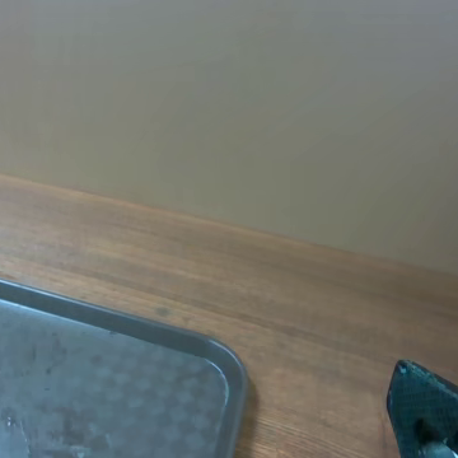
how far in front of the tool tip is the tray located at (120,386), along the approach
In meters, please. around 0.175m
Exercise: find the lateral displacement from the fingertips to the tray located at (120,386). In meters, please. 0.058m left
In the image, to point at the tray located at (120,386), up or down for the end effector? down
